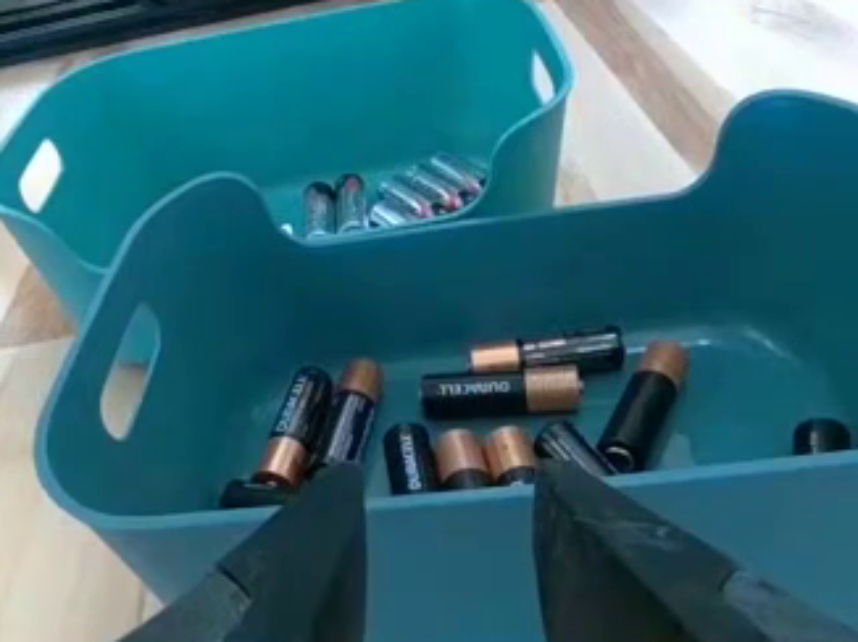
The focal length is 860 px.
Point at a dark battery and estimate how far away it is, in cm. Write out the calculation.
Position in the image: (538, 390)
Edge pixels: (421, 398), (579, 388)
Apparent size = √((579 − 421)² + (398 − 388)²) = 158 px
Physical size ≈ 4.8 cm
Depth = focal length × physical size ÷ apparent size = 860 × 4.8 ÷ 158 = 26.1 cm
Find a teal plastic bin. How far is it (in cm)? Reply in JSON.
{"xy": [735, 267], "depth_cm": 26.8}
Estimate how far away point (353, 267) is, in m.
0.283
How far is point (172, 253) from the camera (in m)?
0.256
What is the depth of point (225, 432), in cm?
27.4
